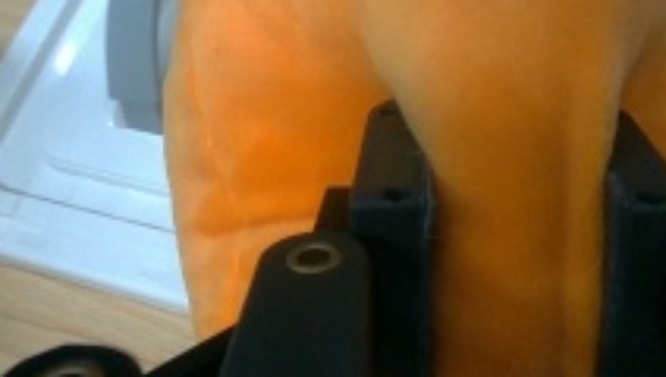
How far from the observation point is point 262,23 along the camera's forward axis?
9.5 cm

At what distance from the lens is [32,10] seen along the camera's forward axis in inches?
12.77

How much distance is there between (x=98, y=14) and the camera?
32.6 cm

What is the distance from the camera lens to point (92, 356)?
0.066 m

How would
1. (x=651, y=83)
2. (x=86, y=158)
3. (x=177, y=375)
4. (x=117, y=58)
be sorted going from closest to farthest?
(x=177, y=375)
(x=651, y=83)
(x=117, y=58)
(x=86, y=158)

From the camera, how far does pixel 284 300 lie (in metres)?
0.067

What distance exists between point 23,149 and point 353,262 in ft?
0.850

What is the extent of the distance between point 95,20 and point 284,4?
258mm

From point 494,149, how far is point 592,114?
0.012m

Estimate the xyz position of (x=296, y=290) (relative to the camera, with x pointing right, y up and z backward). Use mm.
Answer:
(-3, -10, -69)

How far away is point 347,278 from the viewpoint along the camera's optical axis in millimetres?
70

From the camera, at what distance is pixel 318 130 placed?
99mm

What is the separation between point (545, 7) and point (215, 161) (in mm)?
52

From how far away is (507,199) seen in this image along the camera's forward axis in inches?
3.13

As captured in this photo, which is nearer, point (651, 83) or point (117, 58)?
point (651, 83)

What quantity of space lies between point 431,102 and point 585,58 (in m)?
0.019

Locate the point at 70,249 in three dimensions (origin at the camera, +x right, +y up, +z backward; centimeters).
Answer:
(-9.7, -2.2, -27.5)

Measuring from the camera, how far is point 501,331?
82 mm

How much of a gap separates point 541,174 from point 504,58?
14 mm

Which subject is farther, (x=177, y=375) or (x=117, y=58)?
(x=117, y=58)

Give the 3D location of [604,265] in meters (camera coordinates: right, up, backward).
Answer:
(0.032, -0.009, -0.078)

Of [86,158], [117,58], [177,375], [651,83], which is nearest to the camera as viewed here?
[177,375]

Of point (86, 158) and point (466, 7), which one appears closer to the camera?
point (466, 7)
